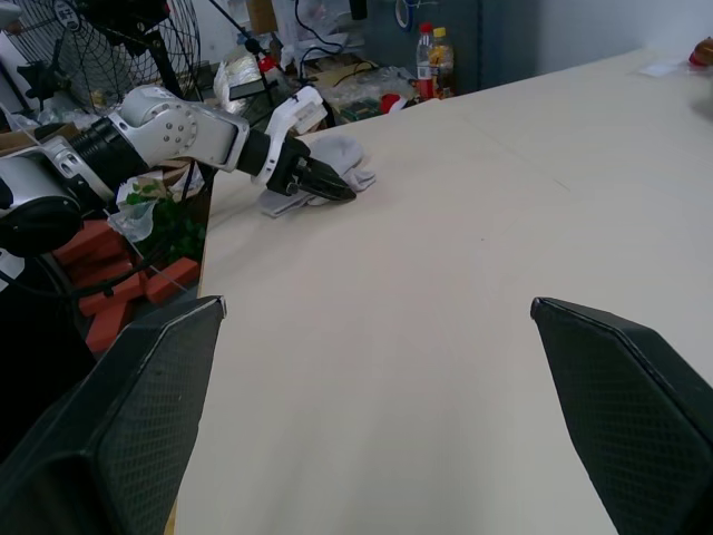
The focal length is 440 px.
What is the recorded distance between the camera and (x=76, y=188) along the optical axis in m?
0.363

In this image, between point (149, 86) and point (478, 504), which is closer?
point (478, 504)

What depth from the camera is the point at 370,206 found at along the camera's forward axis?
480 millimetres

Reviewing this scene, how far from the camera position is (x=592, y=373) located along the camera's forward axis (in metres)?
0.079

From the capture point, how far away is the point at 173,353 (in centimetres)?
7.4

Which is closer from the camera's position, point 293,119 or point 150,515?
point 150,515

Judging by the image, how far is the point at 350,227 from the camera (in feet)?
1.482

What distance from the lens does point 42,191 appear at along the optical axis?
341mm

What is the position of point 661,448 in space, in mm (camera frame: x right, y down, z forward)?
(44, 26, 62)

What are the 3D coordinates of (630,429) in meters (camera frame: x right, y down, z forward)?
(0.043, 0.026, 0.068)

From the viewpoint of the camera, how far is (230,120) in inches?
16.99

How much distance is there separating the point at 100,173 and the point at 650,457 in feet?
1.384

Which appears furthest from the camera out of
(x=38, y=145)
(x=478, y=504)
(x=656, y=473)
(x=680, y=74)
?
(x=680, y=74)

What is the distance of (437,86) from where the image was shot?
1.185 metres

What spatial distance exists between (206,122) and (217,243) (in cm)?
13.1

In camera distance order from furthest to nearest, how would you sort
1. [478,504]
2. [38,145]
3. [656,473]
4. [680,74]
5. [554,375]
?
[680,74] > [38,145] > [478,504] > [554,375] > [656,473]

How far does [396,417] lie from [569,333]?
0.185m

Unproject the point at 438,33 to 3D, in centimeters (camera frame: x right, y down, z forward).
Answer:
(21.0, -59.2, 111.1)

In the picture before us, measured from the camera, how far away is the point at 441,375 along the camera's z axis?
0.274 m

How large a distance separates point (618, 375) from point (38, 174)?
0.415 metres

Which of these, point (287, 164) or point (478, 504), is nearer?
point (478, 504)

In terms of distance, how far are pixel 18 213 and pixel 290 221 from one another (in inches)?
9.63
